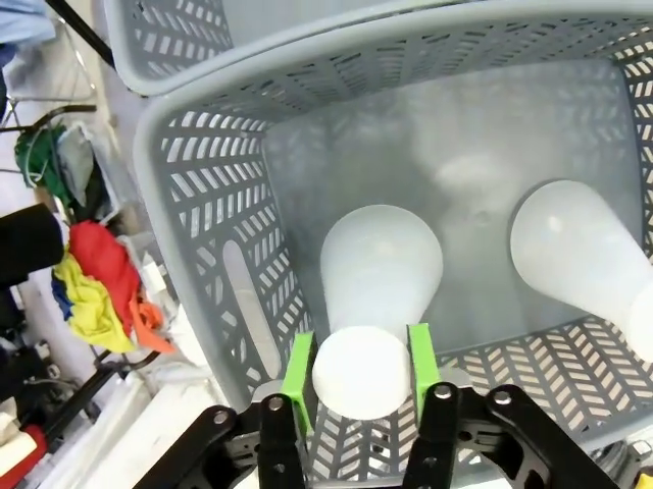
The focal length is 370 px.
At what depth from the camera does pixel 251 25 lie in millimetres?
223

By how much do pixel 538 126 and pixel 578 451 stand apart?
0.712 ft

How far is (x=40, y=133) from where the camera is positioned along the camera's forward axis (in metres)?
1.066

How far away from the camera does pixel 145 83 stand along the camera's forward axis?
12.7 cm

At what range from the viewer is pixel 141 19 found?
0.439ft

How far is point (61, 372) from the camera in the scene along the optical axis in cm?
170.5

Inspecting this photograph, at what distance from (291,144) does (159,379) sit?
1.611m

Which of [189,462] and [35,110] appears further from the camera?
[35,110]

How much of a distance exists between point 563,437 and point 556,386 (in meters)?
0.163

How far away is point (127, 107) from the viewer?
1.149 metres

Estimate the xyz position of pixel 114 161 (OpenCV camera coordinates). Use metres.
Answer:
(-0.776, -0.323, 1.160)

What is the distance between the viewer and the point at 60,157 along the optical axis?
108.6cm

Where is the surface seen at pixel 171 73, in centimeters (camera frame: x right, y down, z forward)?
(-7.6, -8.5, 15.3)

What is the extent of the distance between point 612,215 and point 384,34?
0.177 m

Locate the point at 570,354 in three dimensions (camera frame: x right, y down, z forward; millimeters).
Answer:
(178, 76, 225)

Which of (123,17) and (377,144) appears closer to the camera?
(123,17)

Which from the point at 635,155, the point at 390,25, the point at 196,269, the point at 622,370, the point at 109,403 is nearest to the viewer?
the point at 390,25

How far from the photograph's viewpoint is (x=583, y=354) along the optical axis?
21.8 centimetres

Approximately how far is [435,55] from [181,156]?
0.128 m

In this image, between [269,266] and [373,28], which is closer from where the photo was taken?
[373,28]

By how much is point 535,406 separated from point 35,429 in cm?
125.2

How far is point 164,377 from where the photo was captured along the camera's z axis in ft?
4.899

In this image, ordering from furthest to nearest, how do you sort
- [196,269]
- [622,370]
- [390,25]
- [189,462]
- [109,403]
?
[109,403]
[622,370]
[196,269]
[390,25]
[189,462]
